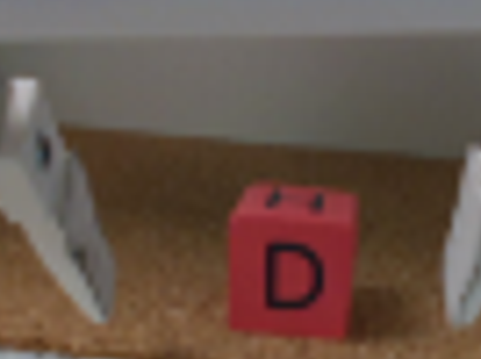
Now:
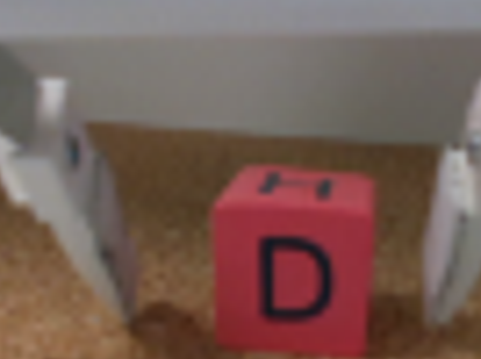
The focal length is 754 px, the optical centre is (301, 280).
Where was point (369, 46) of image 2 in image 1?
[354, 65]
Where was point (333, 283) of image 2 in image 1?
[323, 280]
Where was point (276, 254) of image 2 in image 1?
[277, 257]
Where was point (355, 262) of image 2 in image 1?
[340, 263]
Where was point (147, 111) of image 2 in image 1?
[150, 119]
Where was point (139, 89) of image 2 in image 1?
[143, 99]
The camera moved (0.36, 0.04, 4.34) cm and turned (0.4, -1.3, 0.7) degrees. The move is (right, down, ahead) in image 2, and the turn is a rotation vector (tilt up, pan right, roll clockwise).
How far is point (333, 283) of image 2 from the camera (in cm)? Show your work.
Match in image 1: (323, 280)
Lens distortion: small
Corrected for the turn = (323, 280) rotated by (-0.4, 1.3, -0.7) degrees = (340, 285)
Parallax in x = 340 - 333 = 7 px, too small to triangulate
Estimated depth ≈ 16.2 cm
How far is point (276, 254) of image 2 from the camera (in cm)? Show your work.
Match in image 1: (277, 257)
Lens distortion: small
Corrected for the turn = (277, 257) rotated by (-0.4, 1.3, -0.7) degrees = (294, 262)
Parallax in x = 294 - 276 = 18 px
Pixels from centre = 294 - 301 = -7 px
Depth = (focal length · move right - pixels from centre · move ahead) / parallax = (754 · 0.36 - (-7) · 4.34) / 18 = (271.44 - (-30.38)) / 18 = 301.82 / 18 = 16.8 cm
